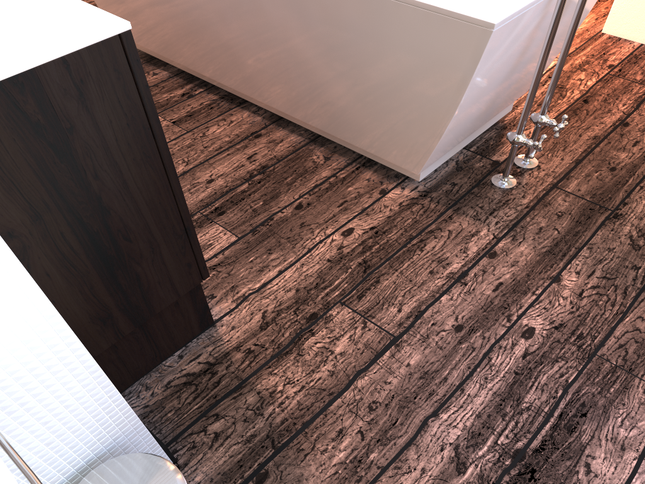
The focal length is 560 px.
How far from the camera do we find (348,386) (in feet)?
4.74

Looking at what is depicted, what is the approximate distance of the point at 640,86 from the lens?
2.41 meters

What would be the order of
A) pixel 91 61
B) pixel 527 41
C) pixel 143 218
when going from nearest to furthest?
1. pixel 91 61
2. pixel 143 218
3. pixel 527 41

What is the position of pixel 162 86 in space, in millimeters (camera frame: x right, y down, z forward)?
(-719, -800, 2514)

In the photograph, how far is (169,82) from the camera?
253cm

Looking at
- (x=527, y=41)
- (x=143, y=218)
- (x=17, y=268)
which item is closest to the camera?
(x=17, y=268)

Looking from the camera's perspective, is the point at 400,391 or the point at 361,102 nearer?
the point at 400,391

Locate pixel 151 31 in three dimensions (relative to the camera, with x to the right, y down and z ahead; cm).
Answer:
(-74, -101, 242)

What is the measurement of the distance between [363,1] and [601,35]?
5.90 feet

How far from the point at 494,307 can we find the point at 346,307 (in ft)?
1.40

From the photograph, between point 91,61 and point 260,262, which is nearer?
point 91,61

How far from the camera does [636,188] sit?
6.38ft

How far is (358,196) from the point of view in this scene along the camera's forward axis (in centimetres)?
195

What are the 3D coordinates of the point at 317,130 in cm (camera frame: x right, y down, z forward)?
(-2, -52, 217)

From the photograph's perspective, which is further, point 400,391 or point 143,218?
point 400,391

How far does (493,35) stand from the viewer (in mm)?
1356

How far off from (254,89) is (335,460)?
147cm

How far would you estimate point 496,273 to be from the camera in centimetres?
169

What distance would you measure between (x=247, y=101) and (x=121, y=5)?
0.70 m

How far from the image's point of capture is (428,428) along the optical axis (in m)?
1.37

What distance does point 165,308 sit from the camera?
1.38m

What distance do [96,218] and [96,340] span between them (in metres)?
0.33

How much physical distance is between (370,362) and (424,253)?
0.44 m
